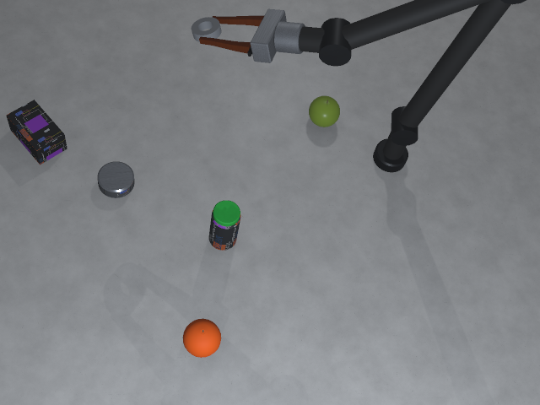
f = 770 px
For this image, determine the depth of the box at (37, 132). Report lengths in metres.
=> 1.80 m.
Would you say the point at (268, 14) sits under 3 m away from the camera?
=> Yes.
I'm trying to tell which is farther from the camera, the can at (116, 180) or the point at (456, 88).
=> The point at (456, 88).
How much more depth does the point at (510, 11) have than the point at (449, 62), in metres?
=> 0.68 m.
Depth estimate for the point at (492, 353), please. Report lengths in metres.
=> 1.74 m.
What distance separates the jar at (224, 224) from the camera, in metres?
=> 1.67 m.
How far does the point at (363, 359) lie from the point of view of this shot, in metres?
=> 1.69 m.
